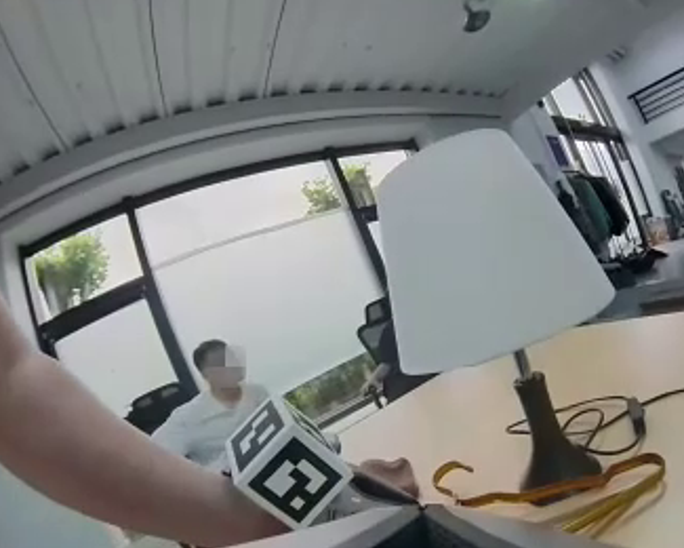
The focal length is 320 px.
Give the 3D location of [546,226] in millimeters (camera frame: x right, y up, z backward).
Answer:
(144, 41, -203)

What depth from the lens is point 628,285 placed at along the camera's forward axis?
262.9 centimetres

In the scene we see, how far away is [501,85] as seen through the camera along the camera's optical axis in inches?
123.38

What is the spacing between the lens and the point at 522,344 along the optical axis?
0.586 ft

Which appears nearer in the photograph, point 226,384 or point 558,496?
point 558,496

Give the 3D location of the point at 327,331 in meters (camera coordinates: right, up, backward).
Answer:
(-0.128, -0.462, -2.600)

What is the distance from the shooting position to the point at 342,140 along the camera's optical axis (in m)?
2.927

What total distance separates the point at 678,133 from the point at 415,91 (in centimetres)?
660.9

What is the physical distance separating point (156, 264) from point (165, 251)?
4.43 inches

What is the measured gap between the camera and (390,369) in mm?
1989

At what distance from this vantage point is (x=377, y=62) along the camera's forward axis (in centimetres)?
248.1

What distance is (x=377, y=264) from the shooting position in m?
2.851

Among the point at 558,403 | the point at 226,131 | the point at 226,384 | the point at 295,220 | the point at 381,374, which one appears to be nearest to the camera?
the point at 558,403

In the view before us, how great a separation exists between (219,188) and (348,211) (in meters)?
1.089

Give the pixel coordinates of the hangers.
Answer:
[565, 492]

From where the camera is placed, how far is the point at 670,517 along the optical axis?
0.121 metres

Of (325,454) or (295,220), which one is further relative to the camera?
(295,220)

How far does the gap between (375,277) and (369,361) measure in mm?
743
